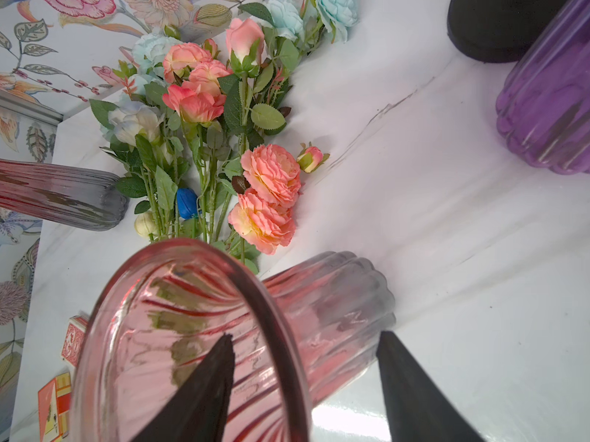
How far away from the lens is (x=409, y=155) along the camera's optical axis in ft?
0.836

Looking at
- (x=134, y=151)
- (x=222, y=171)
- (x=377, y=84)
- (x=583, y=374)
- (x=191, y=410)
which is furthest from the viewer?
(x=134, y=151)

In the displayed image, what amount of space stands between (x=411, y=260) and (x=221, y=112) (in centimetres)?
30.2

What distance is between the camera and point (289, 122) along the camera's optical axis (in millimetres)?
329

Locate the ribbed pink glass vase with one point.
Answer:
(188, 325)

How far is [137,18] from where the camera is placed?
43.6 centimetres

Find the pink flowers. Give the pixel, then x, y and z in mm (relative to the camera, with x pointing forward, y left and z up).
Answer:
(270,175), at (261, 25, 45)

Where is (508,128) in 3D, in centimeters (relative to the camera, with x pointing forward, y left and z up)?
(20.6, -18.8, 7.6)

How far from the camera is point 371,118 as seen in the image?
0.279m

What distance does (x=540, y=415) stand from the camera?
18.9 cm

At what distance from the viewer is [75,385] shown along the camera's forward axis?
114 mm

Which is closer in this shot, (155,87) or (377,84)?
(377,84)

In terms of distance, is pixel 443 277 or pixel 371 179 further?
pixel 371 179

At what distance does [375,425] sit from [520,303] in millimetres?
167

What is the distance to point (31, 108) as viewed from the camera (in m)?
0.667

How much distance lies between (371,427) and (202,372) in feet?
0.792

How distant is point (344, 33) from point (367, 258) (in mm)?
250

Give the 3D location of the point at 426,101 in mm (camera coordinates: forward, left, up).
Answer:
(254, -140, 119)

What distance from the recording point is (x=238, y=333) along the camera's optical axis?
13.2 centimetres
